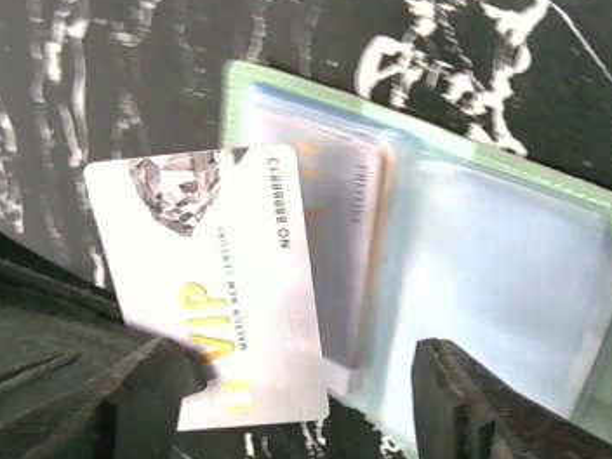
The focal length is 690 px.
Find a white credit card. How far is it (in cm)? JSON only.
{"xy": [202, 228], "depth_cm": 17.8}
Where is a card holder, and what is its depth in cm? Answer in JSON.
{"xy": [499, 254], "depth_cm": 17.1}
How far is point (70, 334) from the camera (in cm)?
18.3
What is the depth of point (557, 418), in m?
0.098
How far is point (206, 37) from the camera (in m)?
0.248
